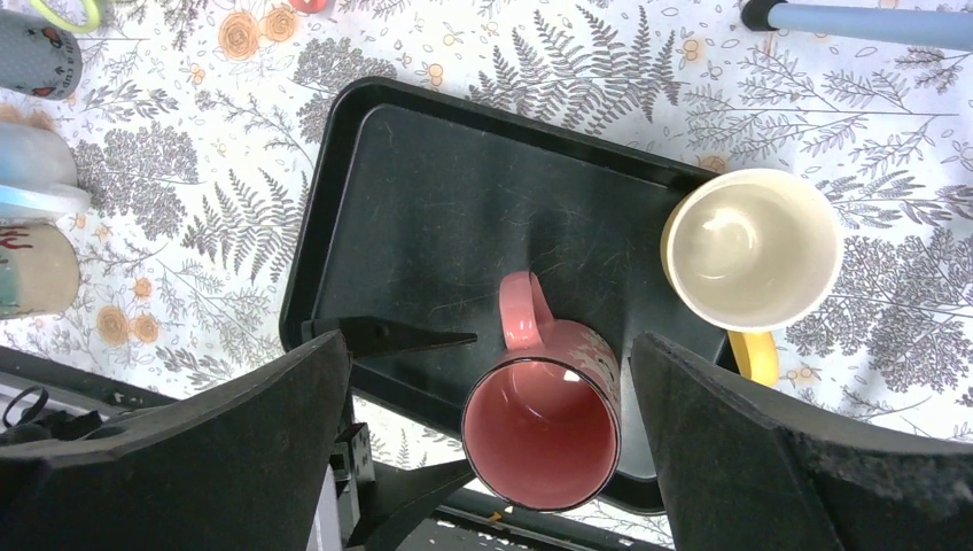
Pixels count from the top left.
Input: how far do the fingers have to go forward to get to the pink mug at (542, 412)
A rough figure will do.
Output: Approx. 2 in.
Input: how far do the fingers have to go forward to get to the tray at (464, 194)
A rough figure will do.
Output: Approx. 8 in.
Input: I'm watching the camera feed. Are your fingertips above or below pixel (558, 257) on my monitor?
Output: The fingertips appear below pixel (558, 257) in the picture.
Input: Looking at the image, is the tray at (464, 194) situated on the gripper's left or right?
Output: Confirmed: left.
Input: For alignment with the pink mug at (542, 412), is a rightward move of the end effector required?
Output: Yes
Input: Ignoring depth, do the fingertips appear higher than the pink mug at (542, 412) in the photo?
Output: Yes.
